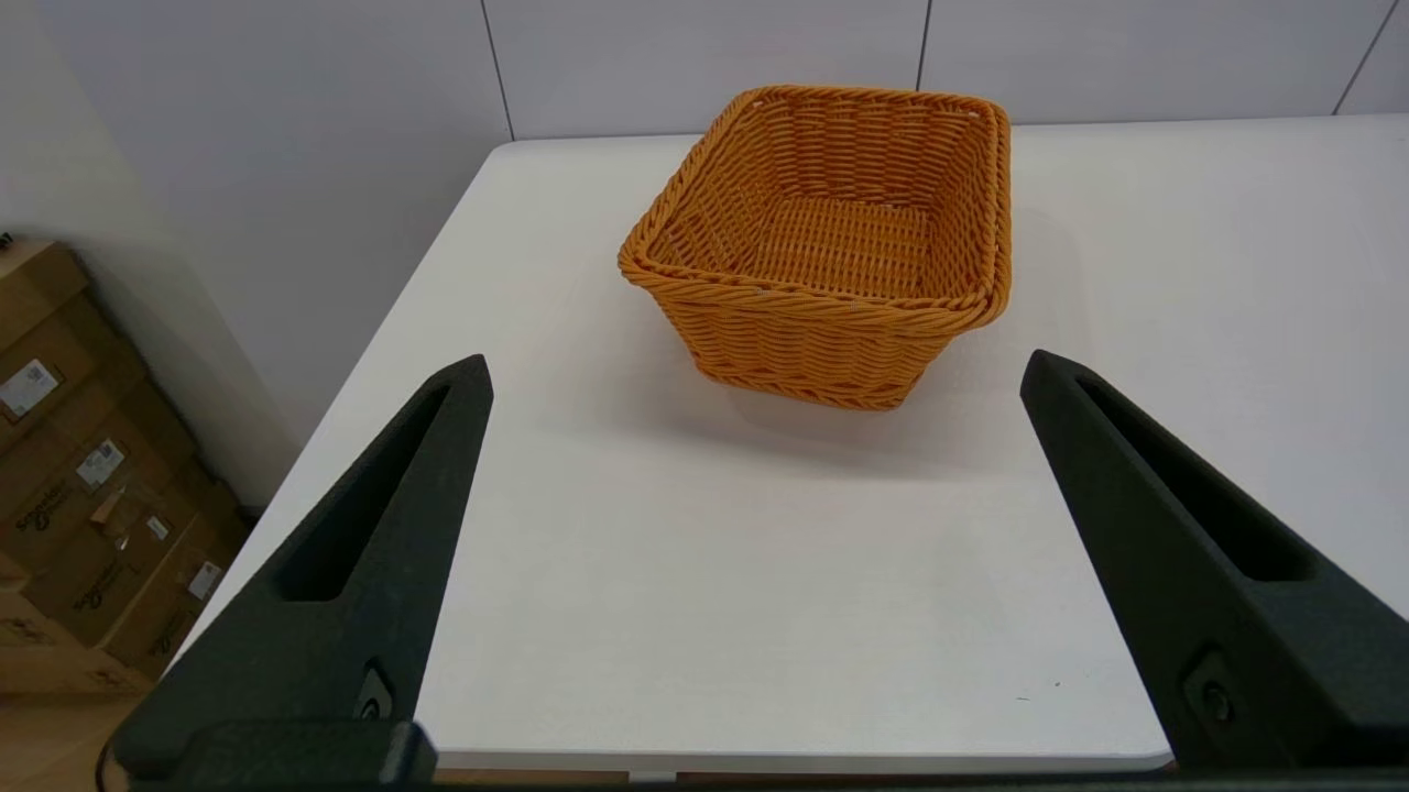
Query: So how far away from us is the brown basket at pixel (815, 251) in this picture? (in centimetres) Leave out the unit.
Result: 52
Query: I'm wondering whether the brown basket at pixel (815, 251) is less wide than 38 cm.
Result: Yes.
